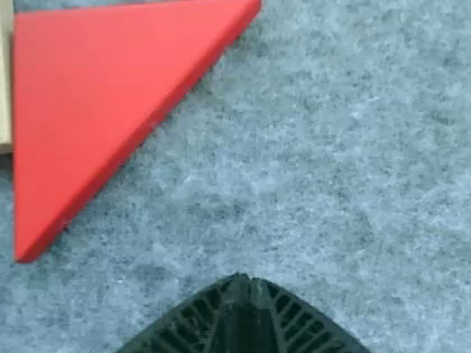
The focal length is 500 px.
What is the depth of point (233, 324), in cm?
11.3
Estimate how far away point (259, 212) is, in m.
0.141
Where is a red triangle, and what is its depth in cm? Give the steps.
Position in the image: (101, 74)
Edge pixels: (16, 17), (146, 135)
Size in the image = sqrt((146 - 16)^2 + (135 - 17)^2) = 176 px
True size: about 4.9 cm
Depth = focal length * true size / size in the image = 500 * 4.9 / 176 = 13.9 cm
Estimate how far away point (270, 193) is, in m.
0.141
